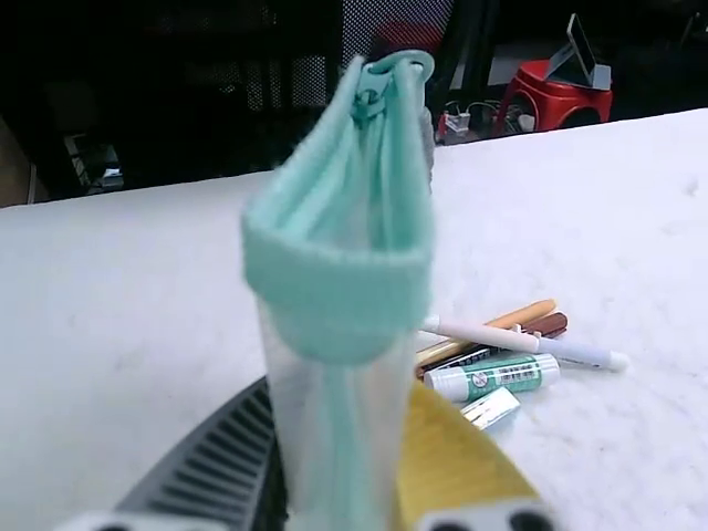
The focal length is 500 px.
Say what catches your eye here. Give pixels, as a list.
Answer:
- mint-green zipper band (337, 277)

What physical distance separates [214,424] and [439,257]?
0.314 meters

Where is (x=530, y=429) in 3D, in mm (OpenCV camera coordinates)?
(102, 95, 287)

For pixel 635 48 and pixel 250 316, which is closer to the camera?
pixel 250 316

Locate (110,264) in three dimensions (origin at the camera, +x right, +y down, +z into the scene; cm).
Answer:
(-18.3, 0.0, 37.6)

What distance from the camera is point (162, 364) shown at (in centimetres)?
31.2

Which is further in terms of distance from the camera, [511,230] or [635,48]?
[635,48]

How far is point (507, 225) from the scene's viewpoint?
43.6 centimetres

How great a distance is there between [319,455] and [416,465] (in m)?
0.019

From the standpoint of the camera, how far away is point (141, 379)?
302 millimetres

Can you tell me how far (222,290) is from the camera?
0.362 meters

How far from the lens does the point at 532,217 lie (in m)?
0.446

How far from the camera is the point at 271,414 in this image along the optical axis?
0.344 feet

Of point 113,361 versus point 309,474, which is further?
point 113,361

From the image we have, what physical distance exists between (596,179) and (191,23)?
44.1cm

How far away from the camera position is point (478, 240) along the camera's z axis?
16.47 inches

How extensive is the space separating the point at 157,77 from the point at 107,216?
20.9 cm

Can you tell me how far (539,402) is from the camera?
0.302 m
